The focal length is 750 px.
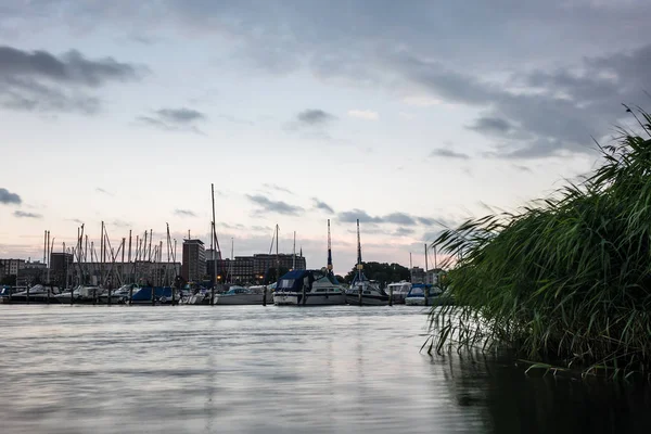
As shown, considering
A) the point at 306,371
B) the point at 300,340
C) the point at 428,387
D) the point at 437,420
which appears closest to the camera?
the point at 437,420

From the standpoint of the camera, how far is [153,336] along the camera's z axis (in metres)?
32.2

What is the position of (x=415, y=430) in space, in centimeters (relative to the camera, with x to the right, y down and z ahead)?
(117, 278, 977)

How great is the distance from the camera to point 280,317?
2217 inches

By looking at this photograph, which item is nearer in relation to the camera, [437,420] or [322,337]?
[437,420]

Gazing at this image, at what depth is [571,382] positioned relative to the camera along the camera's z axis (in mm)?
13953

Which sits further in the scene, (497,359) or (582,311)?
(497,359)

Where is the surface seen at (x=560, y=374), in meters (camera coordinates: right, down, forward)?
(4.71, 3.17, 15.02)

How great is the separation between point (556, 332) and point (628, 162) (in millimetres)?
3846

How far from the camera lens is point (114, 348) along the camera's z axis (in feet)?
83.4

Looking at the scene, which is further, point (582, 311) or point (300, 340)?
point (300, 340)

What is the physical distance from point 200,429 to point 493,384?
21.3ft

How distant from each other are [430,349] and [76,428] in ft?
43.3

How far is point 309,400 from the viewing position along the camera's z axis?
41.5ft

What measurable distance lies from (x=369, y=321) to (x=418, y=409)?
119 feet

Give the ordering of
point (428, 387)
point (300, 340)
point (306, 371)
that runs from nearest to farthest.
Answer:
point (428, 387) → point (306, 371) → point (300, 340)

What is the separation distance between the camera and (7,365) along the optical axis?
20.0m

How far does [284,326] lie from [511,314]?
27.4 m

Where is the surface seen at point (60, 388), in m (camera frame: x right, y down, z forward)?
(-5.18, 3.36, 14.63)

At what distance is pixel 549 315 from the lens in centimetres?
1539

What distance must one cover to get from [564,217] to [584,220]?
3.20 ft

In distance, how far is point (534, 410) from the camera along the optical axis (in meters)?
11.3

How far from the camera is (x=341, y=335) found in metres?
32.1
